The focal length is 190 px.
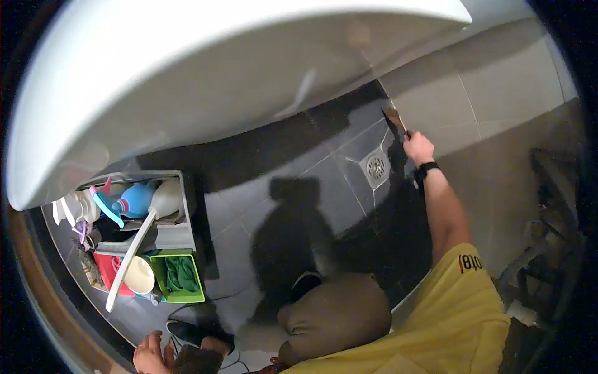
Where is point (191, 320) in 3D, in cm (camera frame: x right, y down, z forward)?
(-34.0, 42.1, 41.9)

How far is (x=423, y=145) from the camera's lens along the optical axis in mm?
410

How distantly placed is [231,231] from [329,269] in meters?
0.30

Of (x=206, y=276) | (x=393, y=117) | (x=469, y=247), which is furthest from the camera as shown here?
(x=393, y=117)

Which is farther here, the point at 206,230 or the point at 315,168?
the point at 315,168

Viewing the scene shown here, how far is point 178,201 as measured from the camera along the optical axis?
0.31 m

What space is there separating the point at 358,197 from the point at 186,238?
459 mm

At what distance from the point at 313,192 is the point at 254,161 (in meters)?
0.17

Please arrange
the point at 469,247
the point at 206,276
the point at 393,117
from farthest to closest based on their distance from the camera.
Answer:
1. the point at 393,117
2. the point at 206,276
3. the point at 469,247

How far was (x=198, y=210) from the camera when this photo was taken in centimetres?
42.4

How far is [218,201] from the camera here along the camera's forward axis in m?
0.44

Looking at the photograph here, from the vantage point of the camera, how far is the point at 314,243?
0.52m

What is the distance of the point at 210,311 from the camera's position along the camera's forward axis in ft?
1.45

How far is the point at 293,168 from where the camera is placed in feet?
1.58

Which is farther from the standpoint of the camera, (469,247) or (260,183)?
(260,183)

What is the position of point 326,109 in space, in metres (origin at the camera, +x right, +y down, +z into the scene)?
(0.071, -0.210, 0.483)

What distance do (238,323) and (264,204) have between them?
1.358ft

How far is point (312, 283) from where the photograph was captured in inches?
20.44

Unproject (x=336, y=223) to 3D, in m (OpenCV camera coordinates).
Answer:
(0.103, 0.104, 0.529)

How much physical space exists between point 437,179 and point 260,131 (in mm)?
425

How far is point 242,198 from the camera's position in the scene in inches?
17.93

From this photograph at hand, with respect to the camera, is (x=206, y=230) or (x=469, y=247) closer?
(x=469, y=247)

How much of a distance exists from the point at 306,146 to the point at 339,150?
98 mm
